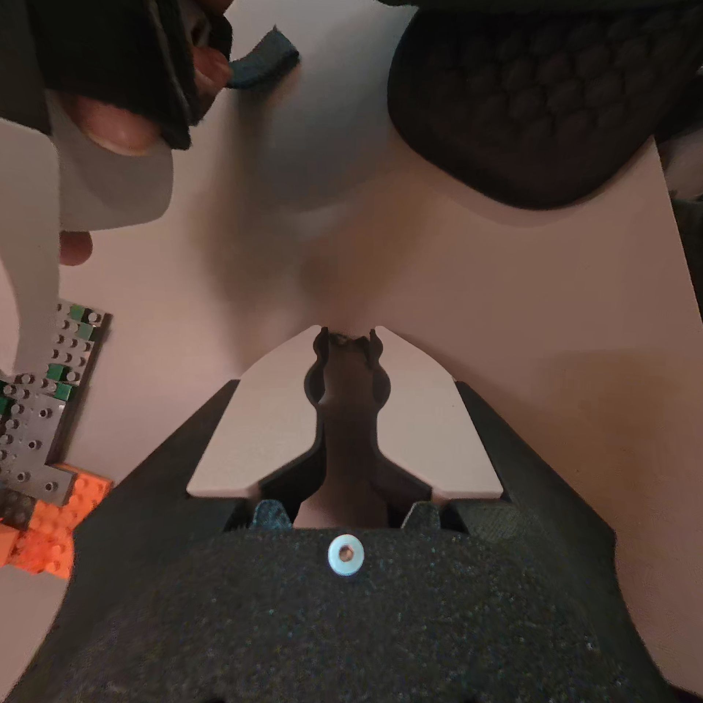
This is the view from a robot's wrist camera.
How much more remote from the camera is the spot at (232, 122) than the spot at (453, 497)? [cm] 10.4 cm.
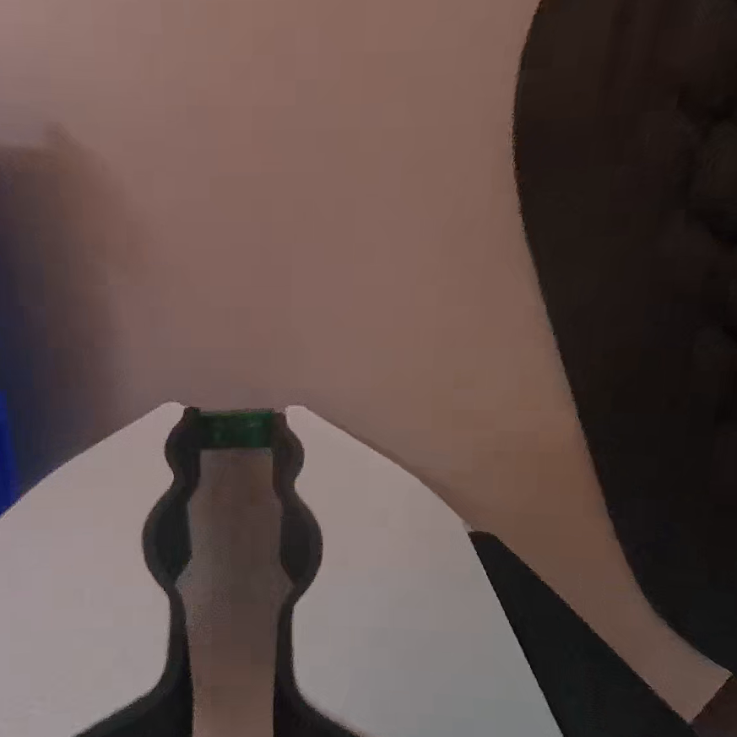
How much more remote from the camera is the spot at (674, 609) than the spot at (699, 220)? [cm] 3.2 cm.
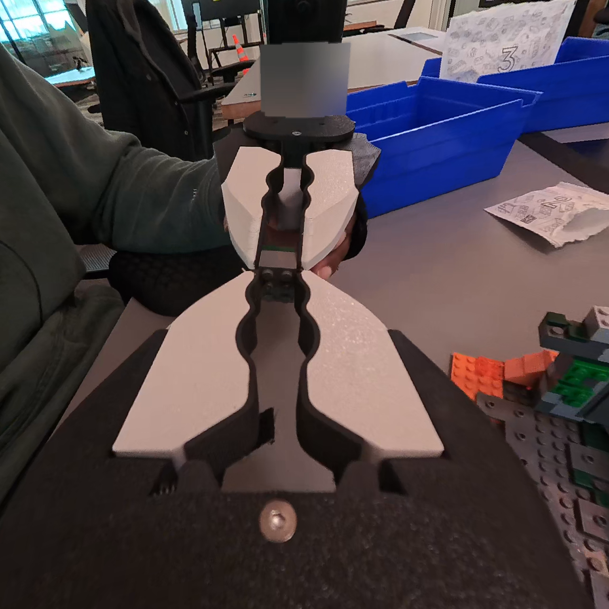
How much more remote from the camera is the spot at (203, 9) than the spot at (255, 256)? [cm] 412.4 cm.
